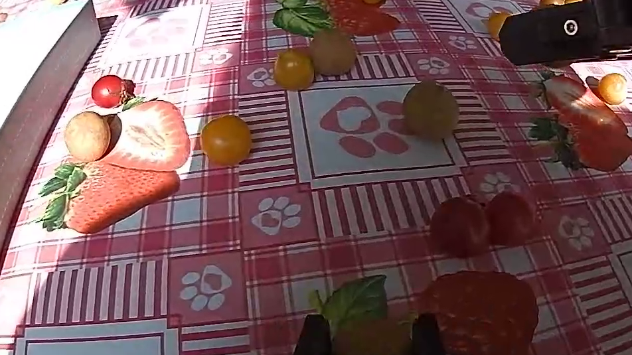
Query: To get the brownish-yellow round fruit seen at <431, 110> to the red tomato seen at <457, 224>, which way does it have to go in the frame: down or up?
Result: down
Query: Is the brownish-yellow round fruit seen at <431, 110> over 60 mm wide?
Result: No.
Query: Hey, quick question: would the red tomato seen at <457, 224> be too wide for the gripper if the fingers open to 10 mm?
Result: Yes.
